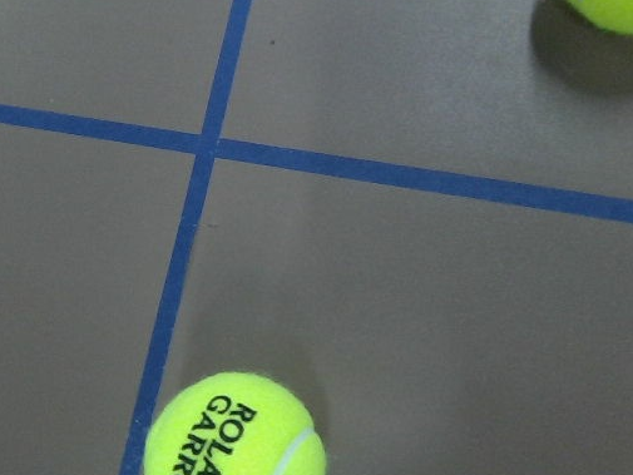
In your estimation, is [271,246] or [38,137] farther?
[38,137]

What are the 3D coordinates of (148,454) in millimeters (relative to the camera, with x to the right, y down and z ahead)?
(-61, 79, 208)

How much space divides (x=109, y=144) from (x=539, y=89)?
0.208 meters

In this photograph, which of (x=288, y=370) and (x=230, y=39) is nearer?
(x=288, y=370)

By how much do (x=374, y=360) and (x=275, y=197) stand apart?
88 mm

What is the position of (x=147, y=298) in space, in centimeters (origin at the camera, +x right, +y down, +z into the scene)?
(-8.1, 3.0, 27.5)

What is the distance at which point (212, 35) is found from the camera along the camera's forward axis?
0.962 ft

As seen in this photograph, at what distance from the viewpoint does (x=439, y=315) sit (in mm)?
256

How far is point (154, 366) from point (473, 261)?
15.4cm

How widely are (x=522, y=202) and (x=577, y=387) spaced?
8.1 cm

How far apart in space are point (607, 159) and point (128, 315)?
0.229 metres

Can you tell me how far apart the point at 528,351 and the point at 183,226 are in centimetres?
16.6

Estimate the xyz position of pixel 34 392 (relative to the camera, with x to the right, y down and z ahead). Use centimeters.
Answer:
(-13.7, 7.6, 27.5)

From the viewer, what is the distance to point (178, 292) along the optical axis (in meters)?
0.273

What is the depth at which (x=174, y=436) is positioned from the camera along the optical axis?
20.1 cm

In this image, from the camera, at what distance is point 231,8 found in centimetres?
29.4

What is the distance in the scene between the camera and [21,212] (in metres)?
0.292

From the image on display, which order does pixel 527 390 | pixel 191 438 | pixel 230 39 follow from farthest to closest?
pixel 230 39
pixel 527 390
pixel 191 438

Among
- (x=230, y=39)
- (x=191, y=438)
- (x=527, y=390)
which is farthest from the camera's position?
(x=230, y=39)

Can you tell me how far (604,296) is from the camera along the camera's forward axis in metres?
0.248

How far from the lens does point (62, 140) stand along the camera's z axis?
0.296 meters

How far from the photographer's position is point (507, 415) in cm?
24.6

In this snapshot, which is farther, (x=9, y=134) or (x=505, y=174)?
(x=9, y=134)
